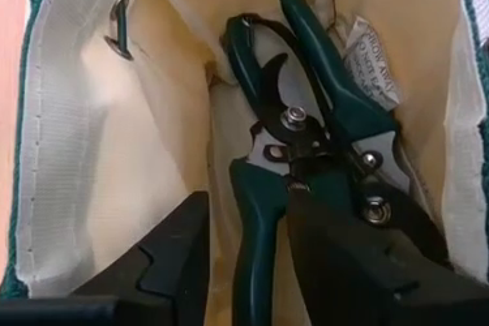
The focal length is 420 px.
What would it take, sideways and vertically, for the arm to point at the bag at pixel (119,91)?
You'd go 3.2 centimeters left and 2.8 centimeters up.
how much further forward from the gripper tips to the bag
Approximately 0.9 centimeters.
